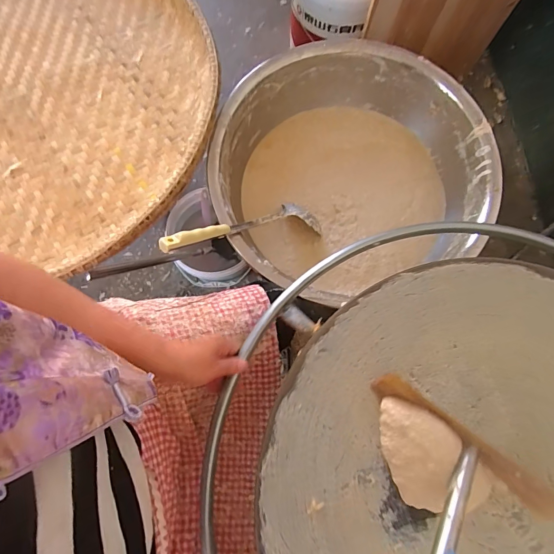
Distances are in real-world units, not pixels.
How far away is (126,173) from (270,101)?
36.4cm

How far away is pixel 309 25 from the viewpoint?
0.99m

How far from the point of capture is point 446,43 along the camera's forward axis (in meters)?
0.95

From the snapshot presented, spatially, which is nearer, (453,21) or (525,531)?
(525,531)

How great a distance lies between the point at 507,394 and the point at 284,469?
28.6 centimetres

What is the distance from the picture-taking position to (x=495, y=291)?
480mm

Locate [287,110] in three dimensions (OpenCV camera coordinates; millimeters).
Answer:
(25, -391, 870)

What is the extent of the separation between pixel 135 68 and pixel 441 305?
75.3 centimetres

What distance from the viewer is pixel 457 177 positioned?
0.82 m

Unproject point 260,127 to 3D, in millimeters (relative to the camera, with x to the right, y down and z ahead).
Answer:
(-39, -345, 852)

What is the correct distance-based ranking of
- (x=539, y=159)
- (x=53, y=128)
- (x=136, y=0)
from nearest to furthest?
(x=53, y=128)
(x=136, y=0)
(x=539, y=159)

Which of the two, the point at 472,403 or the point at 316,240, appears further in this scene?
the point at 316,240

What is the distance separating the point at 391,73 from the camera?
0.78 metres

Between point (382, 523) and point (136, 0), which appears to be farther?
point (136, 0)

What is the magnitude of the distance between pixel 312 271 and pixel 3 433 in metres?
0.39

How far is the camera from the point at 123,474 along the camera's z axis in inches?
11.80

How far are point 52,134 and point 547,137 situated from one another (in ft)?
4.11

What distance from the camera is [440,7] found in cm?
81.6

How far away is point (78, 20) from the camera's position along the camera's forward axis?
81.3 cm

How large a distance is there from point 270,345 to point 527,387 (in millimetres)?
340

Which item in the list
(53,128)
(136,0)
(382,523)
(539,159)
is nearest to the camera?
(382,523)

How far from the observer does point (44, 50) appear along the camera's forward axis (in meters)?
0.80

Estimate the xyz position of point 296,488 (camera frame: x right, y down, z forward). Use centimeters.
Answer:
(2.2, 24.2, 42.3)
